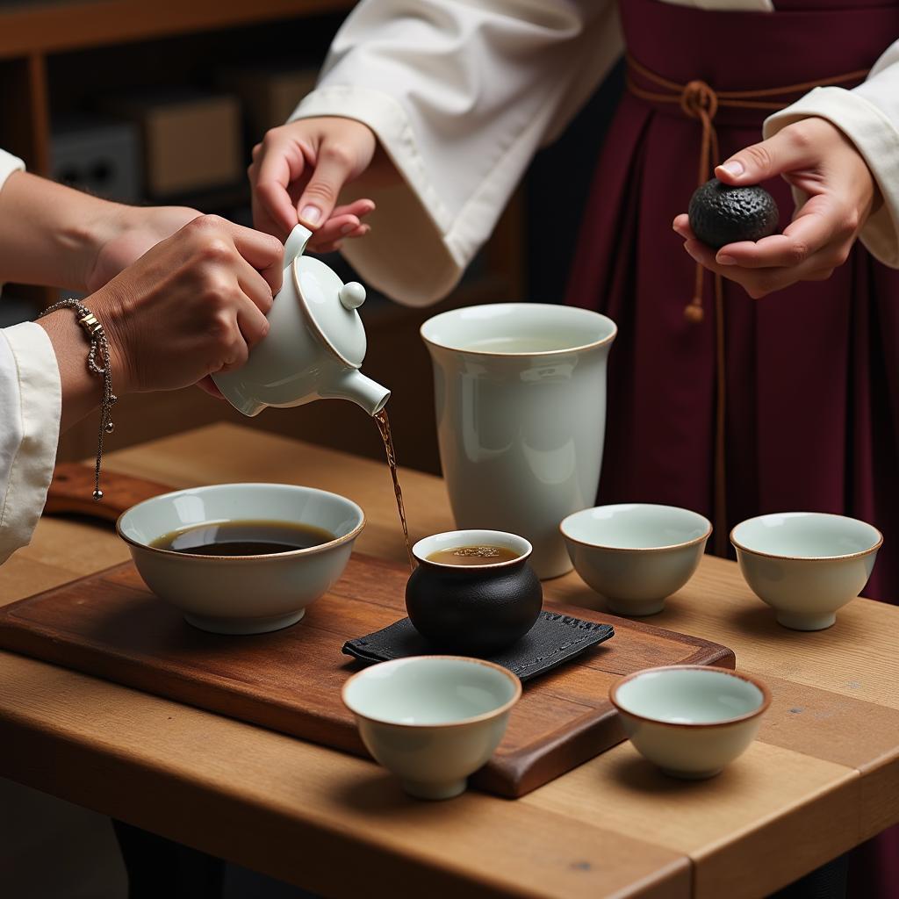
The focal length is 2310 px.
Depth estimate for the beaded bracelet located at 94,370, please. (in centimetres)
139.0 centimetres from the camera.

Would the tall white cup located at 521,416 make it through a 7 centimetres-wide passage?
no

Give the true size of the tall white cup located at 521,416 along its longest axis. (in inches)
Somewhere around 7.3 inches.

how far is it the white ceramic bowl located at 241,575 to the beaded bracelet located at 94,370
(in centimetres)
Around 15.3 centimetres.

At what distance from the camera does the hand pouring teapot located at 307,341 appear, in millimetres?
Approximately 1405 millimetres.

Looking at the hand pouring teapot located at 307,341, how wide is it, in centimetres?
It measures about 10.8 centimetres.

